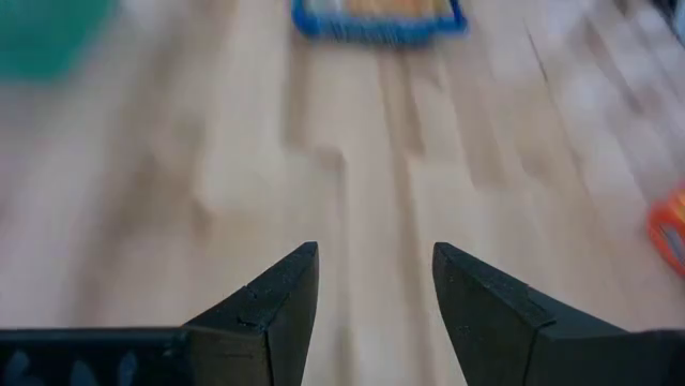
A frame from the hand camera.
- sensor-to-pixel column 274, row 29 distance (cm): 28.0
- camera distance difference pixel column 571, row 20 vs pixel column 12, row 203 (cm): 16.6
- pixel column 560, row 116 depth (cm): 27.9
